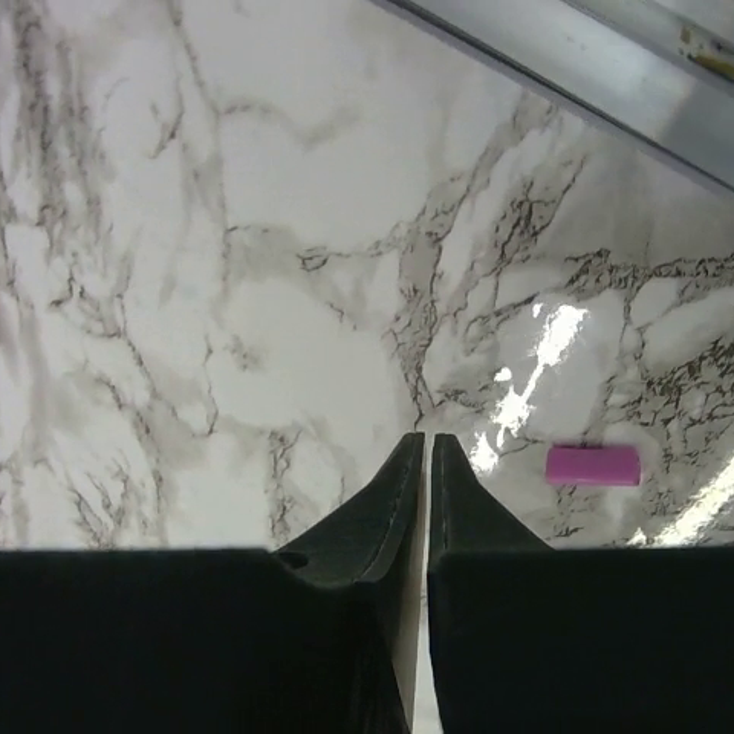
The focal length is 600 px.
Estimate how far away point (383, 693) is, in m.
0.07
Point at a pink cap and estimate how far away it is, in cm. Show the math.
Pixel: (609, 465)
Edges: (546, 465), (639, 465)
Apparent size = 639 - 546 = 93 px
Actual size: about 3.1 cm
Depth = focal length * actual size / apparent size = 600 * 3.1 / 93 = 20.0 cm
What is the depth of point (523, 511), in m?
0.23
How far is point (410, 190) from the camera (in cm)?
19.0
